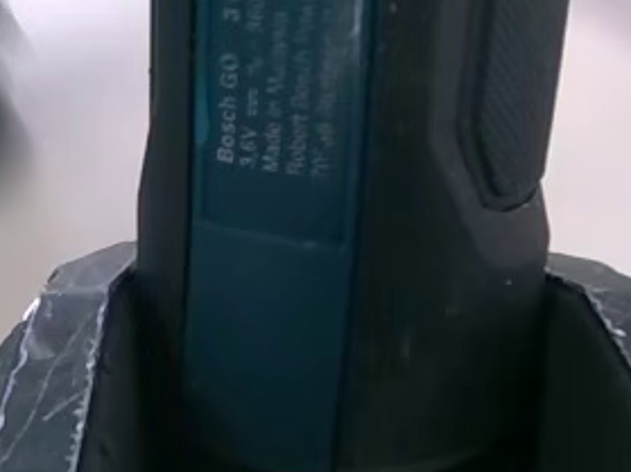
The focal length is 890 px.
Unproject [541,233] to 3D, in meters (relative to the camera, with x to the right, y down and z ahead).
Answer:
(0.019, 0.000, 0.076)

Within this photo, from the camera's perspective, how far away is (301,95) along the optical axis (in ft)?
0.21

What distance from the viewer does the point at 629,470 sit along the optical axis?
2.65 inches

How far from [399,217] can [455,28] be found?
15mm

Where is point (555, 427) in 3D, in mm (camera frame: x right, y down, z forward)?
(21, 17, 80)

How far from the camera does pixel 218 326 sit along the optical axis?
73 millimetres

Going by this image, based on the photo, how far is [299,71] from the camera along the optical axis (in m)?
0.06

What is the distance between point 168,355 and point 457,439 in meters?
0.03

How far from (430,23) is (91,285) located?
0.04 meters

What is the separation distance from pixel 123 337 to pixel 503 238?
0.107 feet

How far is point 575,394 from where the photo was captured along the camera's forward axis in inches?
3.01

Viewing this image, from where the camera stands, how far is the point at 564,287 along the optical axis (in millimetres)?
80

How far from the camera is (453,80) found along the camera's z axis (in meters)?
0.06

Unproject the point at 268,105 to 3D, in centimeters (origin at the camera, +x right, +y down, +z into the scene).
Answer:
(-0.3, -1.0, 6.6)

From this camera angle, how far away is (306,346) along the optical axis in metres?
0.07

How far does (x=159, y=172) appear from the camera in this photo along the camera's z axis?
0.235 ft

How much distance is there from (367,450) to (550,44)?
0.04 metres
